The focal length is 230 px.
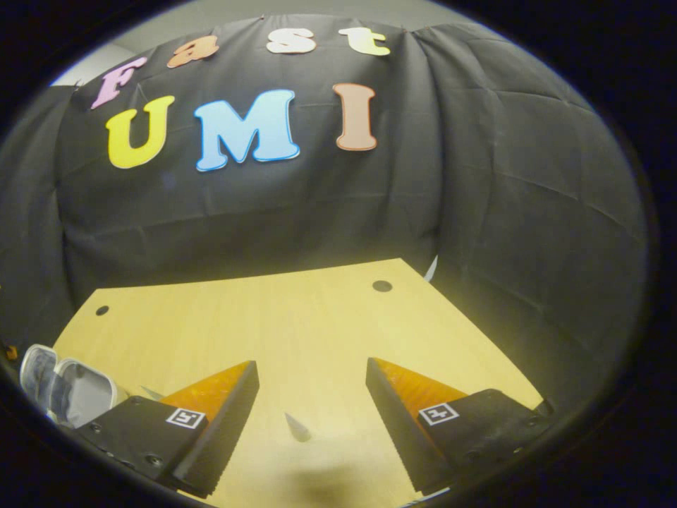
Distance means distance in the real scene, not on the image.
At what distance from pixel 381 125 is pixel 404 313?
0.668 m

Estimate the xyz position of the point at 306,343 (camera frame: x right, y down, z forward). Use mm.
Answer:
(-53, 179, 379)

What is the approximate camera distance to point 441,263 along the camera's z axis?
2.818ft

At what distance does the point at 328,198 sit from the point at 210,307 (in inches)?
19.42

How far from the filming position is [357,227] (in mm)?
766

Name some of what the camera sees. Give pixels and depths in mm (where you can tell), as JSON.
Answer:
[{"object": "table", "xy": [282, 317], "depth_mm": 449}, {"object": "open suitcase", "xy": [63, 386]}]

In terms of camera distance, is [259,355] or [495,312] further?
[495,312]

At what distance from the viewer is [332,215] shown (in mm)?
728

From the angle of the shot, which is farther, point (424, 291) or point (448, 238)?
point (448, 238)

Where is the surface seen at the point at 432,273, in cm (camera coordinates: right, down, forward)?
(39.8, 8.1, 91.6)

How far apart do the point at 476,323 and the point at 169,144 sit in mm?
1243

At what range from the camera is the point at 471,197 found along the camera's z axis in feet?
2.250

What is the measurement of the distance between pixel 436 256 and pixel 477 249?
20.8 cm

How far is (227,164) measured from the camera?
1.916ft

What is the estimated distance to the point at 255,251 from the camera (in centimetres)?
69.3

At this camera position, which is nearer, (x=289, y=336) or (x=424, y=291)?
(x=289, y=336)

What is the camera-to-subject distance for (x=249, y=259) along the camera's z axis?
0.695 m

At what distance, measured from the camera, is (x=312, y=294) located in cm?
54.6
